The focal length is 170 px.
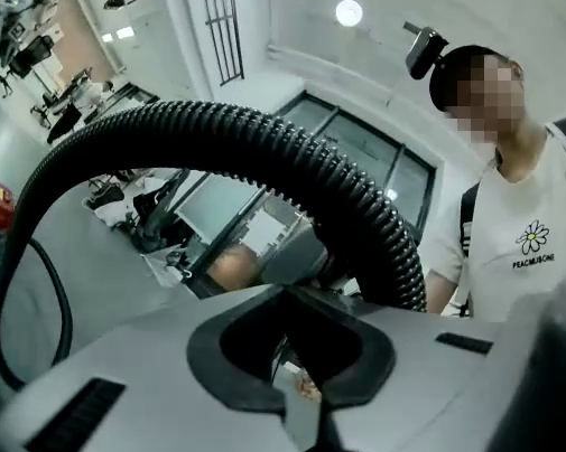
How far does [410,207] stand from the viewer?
261.6cm

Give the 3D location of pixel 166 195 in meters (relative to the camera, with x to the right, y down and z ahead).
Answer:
(-1.538, -0.374, 1.972)

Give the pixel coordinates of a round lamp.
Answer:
(349, 12)

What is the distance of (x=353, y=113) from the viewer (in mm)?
2985

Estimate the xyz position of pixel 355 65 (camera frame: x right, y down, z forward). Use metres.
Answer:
(1.537, -3.300, 2.464)

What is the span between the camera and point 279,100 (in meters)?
2.752

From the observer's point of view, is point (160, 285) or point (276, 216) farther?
point (276, 216)

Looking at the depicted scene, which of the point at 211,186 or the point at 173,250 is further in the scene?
the point at 211,186

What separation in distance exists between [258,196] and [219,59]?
272.1cm

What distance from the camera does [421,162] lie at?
2.832 m

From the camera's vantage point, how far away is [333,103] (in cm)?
306.7

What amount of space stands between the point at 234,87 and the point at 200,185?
2.228 meters

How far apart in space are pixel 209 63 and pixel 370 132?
11.042 feet

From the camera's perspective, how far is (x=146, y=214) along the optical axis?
5.949 ft

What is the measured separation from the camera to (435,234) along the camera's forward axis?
2.110 metres

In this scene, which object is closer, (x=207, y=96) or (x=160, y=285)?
(x=160, y=285)

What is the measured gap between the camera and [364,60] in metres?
2.277

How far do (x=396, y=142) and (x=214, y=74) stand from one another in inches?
149.69
